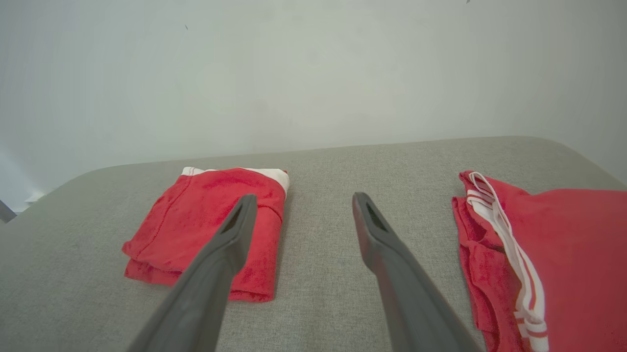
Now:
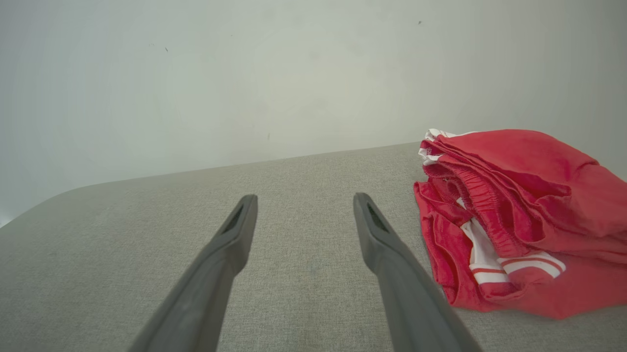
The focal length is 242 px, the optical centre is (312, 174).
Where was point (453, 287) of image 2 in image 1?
[493, 333]
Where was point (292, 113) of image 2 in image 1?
[316, 99]
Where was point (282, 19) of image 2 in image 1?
out of view
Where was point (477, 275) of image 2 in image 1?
[522, 325]
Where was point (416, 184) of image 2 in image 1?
[454, 198]
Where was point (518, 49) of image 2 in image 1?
[577, 37]
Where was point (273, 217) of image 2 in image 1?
[296, 224]
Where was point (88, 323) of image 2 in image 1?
[110, 327]
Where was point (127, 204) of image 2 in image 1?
[147, 193]
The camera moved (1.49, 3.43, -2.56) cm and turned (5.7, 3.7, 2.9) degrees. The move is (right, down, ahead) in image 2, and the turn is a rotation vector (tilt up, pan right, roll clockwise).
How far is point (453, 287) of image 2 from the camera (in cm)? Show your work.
Same point in image 1: (493, 333)
Lens distortion: too large to triangulate
Depth ≈ 18.5 cm
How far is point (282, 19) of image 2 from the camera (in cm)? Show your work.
Same point in image 1: out of view, so can't triangulate
Depth ≈ 50.8 cm
